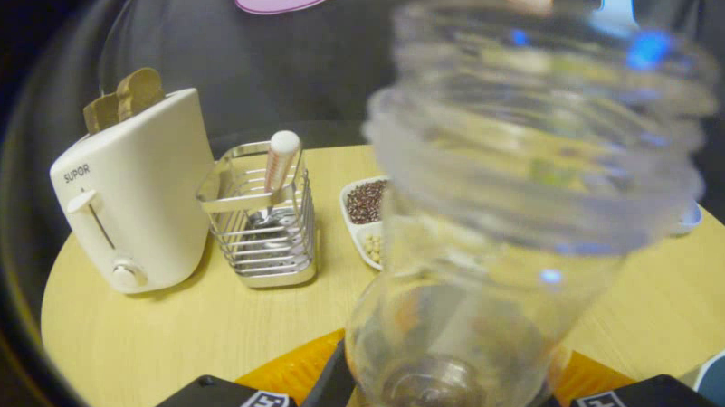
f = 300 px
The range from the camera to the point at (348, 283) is 23.3 cm.
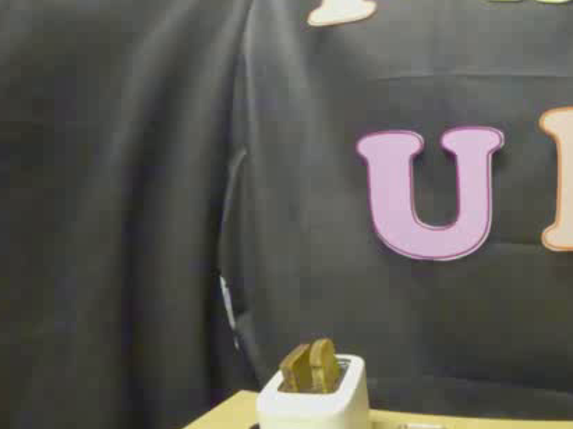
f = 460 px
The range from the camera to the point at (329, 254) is 93.8 cm.
